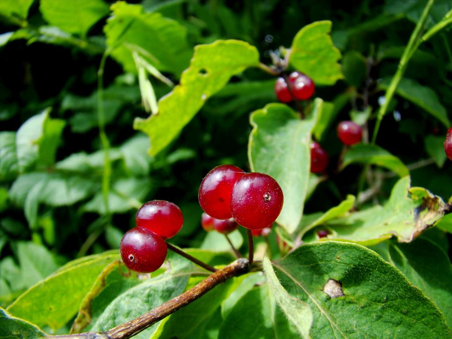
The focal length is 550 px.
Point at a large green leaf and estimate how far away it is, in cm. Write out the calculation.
Location: (389, 217)
Edge pixels: (305, 240), (443, 202)
Apparent size = √((443 − 305)² + (240 − 202)²) = 143 px
Actual size ≈ 2.6 cm
Distance = focal length × actual size ÷ apparent size = 550 × 2.6 ÷ 143 = 10.0 cm
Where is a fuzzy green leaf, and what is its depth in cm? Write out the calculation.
Location: (283, 154)
Edge pixels: (277, 104), (293, 230)
Apparent size = √((293 − 277)² + (230 − 104)²) = 127 px
Actual size ≈ 2.5 cm
Distance = focal length × actual size ÷ apparent size = 550 × 2.5 ÷ 127 = 10.8 cm
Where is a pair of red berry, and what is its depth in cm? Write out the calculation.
Location: (241, 196)
Edge pixels: (200, 186), (282, 207)
Apparent size = √((282 − 200)² + (207 − 186)²) = 85 px
Actual size ≈ 1.2 cm
Distance = focal length × actual size ÷ apparent size = 550 × 1.2 ÷ 85 = 7.8 cm
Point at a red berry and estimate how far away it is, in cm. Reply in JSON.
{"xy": [256, 201], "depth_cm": 8.0}
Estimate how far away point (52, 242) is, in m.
0.162
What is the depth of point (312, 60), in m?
0.127
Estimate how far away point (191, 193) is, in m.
0.162
